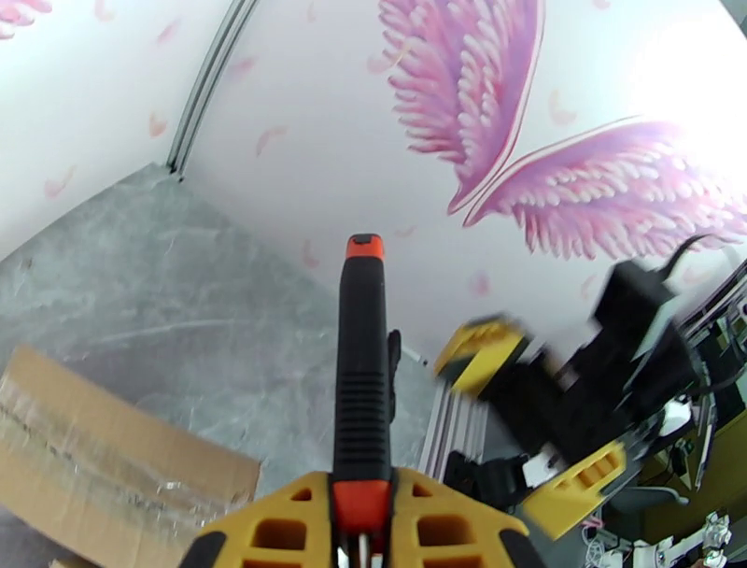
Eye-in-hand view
Q1. To grasp the ribbed black handle at (364, 397), what opening width is needed?
A1. 14mm

Q2. Work out how far the ribbed black handle at (364, 397) is from the camera's viewpoint.
A2. 101mm

